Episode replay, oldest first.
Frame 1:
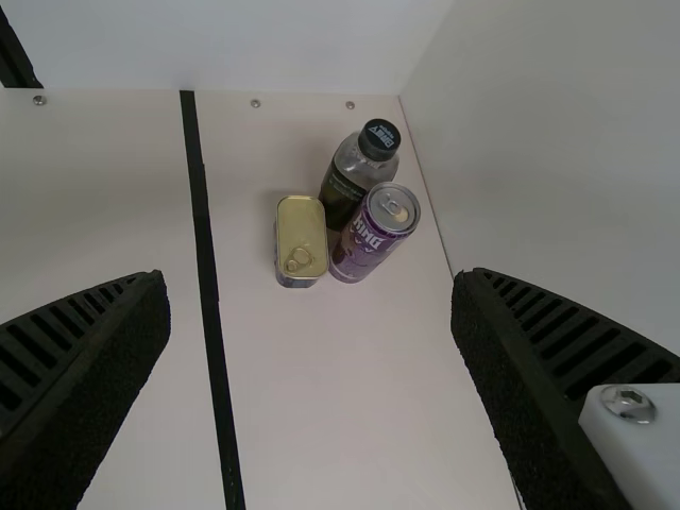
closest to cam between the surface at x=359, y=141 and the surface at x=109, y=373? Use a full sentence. Comparing how far the surface at x=359, y=141 and the surface at x=109, y=373 are from the camera, the nearer is the surface at x=109, y=373.
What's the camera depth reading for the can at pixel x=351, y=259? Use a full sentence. From where the picture was taken, the can at pixel x=351, y=259 is about 46cm away.
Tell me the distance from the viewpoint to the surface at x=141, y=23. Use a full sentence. The surface at x=141, y=23 has a depth from the camera of 45cm.
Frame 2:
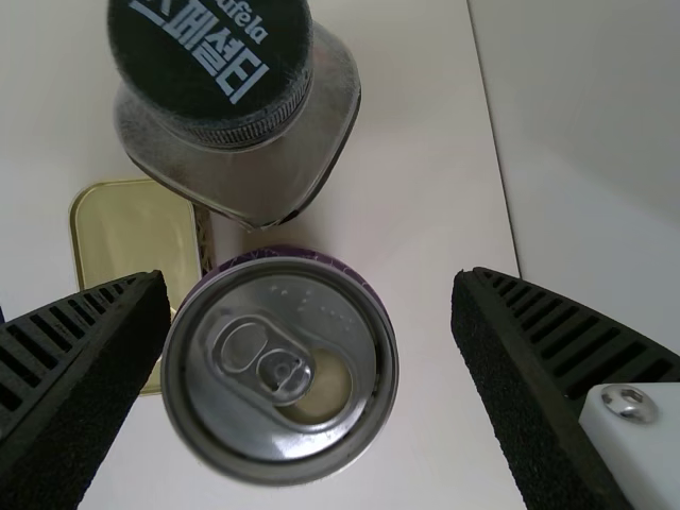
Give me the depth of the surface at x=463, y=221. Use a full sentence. The camera is separated from the surface at x=463, y=221 by 26cm.
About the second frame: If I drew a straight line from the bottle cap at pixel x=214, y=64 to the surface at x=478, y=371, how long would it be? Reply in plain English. Straight-line distance, the bottle cap at pixel x=214, y=64 to the surface at x=478, y=371: 9cm.
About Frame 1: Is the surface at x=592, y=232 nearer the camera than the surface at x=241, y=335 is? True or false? True.
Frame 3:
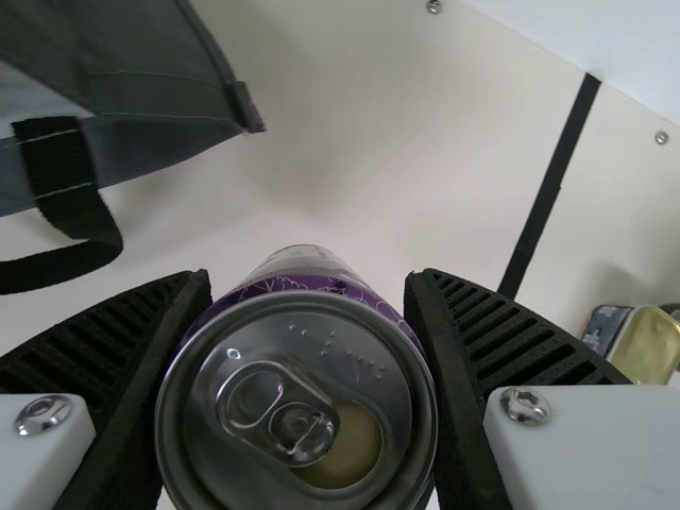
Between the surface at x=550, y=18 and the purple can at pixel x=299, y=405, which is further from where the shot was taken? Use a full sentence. Between the purple can at pixel x=299, y=405 and the surface at x=550, y=18, the more distant from the lens is the surface at x=550, y=18.
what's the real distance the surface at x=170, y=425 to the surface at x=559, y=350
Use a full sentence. The Euclidean distance from the surface at x=170, y=425 to the surface at x=559, y=350 measures 8cm.
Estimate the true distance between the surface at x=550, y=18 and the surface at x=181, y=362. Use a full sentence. The real-world distance between the surface at x=550, y=18 and the surface at x=181, y=362 is approximately 42cm.
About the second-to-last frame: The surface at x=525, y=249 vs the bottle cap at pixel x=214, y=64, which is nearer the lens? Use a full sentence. Comparing the surface at x=525, y=249 with the bottle cap at pixel x=214, y=64, the nearer to the camera is the bottle cap at pixel x=214, y=64.
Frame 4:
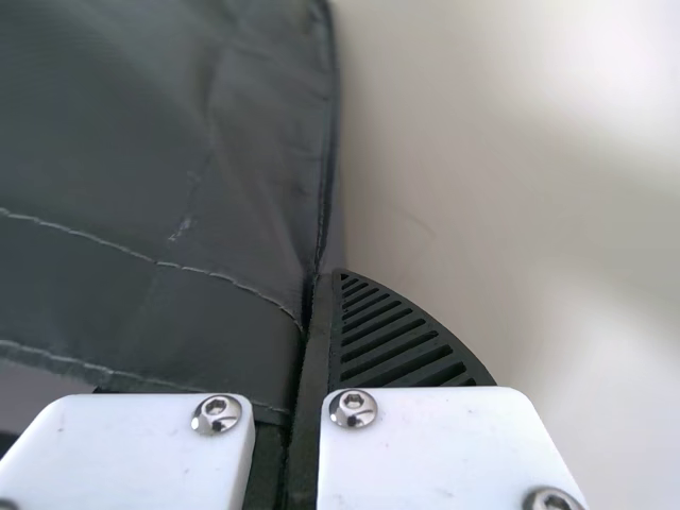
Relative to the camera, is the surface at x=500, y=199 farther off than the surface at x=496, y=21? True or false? False.
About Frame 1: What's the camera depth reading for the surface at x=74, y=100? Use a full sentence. The camera is separated from the surface at x=74, y=100 by 51cm.
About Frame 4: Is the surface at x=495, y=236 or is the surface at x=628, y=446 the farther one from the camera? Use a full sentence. Of the two, the surface at x=495, y=236 and the surface at x=628, y=446, the farther is the surface at x=495, y=236.
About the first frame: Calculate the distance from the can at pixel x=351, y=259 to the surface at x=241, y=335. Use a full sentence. The can at pixel x=351, y=259 and the surface at x=241, y=335 are 15cm apart.
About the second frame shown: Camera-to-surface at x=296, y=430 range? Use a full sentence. Relative to the camera, the surface at x=296, y=430 sits at a depth of 10cm.
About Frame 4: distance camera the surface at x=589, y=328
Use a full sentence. The camera's distance to the surface at x=589, y=328 comes out to 16cm.
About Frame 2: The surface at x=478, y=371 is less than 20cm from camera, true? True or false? True.
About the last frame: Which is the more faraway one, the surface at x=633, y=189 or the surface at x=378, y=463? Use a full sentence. Looking at the surface at x=633, y=189 and the surface at x=378, y=463, the one further back is the surface at x=633, y=189.
